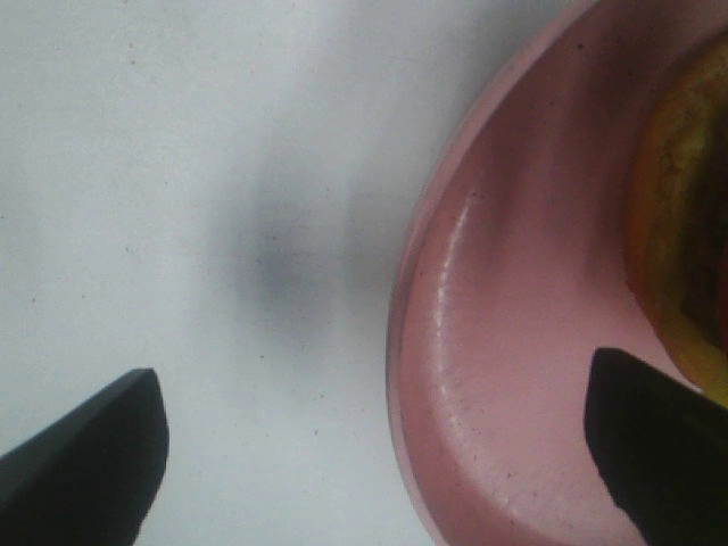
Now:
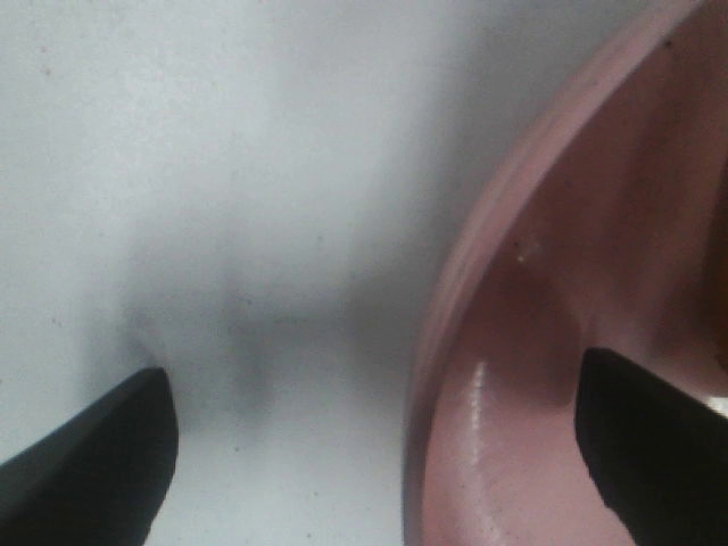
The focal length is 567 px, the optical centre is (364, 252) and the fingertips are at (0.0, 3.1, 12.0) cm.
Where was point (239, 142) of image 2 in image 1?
[269, 115]
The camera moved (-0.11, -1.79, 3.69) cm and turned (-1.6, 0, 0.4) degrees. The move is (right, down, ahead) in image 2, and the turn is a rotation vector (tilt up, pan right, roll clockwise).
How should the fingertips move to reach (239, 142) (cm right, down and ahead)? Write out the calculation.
In image 1: (269, 115)
Lens distortion: small
Without the rotation = (269, 115) rotated by (1.6, 0, -0.4) degrees = (267, 99)
Parallax in y = 99 - 142 = -43 px
Pixels from centre = 99 - 252 = -153 px
Depth = (focal length * move down - pixels from centre * move ahead) / parallax = (567 * (-1.79) - (-153) * 3.69) / (-43) = (-1014.93 - (-564.57)) / (-43) = -450.36 / (-43) = 10.5 cm
Right of the camera = (x - centre x) * depth / focal length = (239 - 364) * 10.5 / 567 = -2.3 cm
Down from the camera = (y - centre y) * depth / focal length = (142 - 252) * 10.5 / 567 = -2.0 cm
From the fingertips = (right, down, depth) - fingertips = (-2.3, -2.0, 10.5) - (0.0, 3.1, 12.0) = (-2.3, -5.1, -1.5) cm
Between the fingers? no
